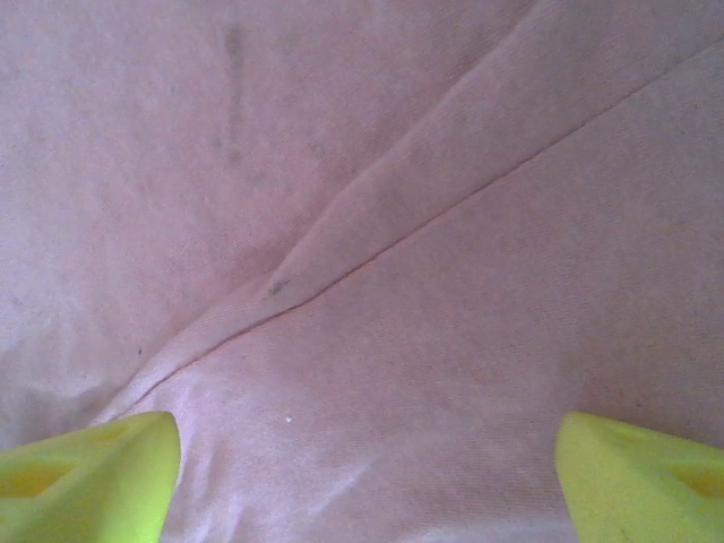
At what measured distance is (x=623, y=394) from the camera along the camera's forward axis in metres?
0.098

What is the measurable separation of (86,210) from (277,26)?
0.087m

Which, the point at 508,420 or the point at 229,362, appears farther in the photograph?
the point at 229,362

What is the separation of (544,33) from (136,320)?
14.2 cm

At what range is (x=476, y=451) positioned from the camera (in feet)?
0.386

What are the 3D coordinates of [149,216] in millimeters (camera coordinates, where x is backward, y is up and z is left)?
(-129, 15, 64)

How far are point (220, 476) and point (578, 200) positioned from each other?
0.494 ft

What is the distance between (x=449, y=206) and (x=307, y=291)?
45mm

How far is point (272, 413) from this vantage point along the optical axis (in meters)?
0.140

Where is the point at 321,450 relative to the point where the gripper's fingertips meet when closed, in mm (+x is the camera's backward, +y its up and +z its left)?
(-45, -22, 14)

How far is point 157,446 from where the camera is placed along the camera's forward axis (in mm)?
85

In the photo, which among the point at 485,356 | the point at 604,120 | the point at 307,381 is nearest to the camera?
the point at 604,120

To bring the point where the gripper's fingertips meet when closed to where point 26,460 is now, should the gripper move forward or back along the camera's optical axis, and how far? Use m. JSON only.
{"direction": "back", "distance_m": 0.023}

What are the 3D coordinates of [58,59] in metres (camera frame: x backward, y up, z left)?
(-0.120, 0.057, 0.085)

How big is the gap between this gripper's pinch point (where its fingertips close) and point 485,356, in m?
0.034

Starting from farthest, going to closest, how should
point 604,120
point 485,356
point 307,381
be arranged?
point 307,381 → point 485,356 → point 604,120

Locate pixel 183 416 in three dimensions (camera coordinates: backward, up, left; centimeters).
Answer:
(-15.6, -5.3, 6.5)

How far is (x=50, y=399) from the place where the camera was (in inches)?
7.24

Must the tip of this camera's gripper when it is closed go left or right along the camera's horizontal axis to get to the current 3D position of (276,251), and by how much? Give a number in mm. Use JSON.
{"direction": "left", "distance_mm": 24}

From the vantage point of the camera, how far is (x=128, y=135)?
0.121 metres

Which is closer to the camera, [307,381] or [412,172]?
[412,172]

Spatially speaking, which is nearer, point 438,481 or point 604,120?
point 604,120

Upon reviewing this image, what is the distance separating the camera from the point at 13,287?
165 millimetres

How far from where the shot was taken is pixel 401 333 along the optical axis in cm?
11.3

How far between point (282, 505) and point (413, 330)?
0.295 feet

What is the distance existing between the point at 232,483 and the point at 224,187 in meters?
0.110

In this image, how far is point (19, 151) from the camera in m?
0.138
